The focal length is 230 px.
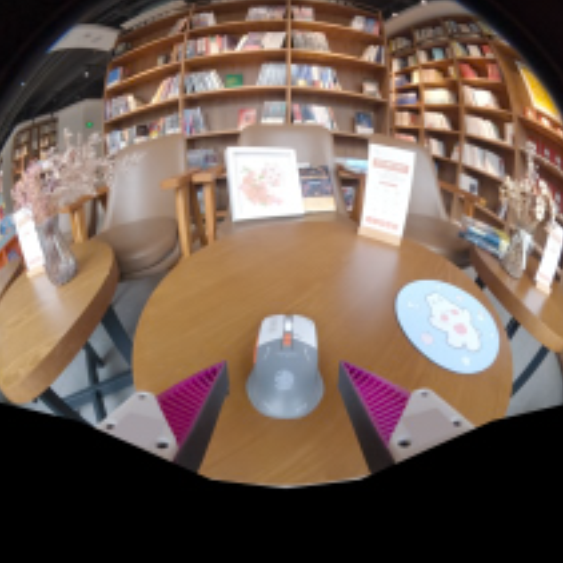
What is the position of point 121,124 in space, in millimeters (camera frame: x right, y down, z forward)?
(-1572, -1512, 1419)

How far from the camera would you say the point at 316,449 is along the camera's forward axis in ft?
0.527

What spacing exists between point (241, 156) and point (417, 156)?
3.073 ft

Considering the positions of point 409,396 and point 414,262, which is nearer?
point 409,396

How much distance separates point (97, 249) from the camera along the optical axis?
47.4 cm

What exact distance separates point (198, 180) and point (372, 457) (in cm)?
80.5

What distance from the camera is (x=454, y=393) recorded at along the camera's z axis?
0.184 m

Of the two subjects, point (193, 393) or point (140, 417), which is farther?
point (193, 393)

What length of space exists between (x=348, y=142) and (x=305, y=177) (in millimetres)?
1349

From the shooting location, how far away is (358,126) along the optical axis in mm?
1599

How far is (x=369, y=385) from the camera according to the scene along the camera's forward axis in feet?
0.376

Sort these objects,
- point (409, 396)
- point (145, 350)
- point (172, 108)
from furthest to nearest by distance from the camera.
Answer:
point (172, 108)
point (145, 350)
point (409, 396)

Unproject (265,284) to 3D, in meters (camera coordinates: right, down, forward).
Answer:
(-0.025, 0.004, 0.360)

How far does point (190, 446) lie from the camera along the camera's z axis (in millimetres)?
72

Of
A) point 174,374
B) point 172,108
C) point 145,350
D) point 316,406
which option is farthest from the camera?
point 172,108

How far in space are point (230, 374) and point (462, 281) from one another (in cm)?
45.2

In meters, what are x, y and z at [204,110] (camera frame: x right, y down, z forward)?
(-0.696, -1.505, 1.566)

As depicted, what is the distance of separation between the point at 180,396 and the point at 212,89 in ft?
6.612

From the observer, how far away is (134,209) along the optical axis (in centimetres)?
93.2

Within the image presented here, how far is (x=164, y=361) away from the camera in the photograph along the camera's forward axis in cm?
23.3

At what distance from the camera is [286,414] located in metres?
0.178

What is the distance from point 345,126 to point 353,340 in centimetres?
213.7

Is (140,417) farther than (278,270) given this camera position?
No
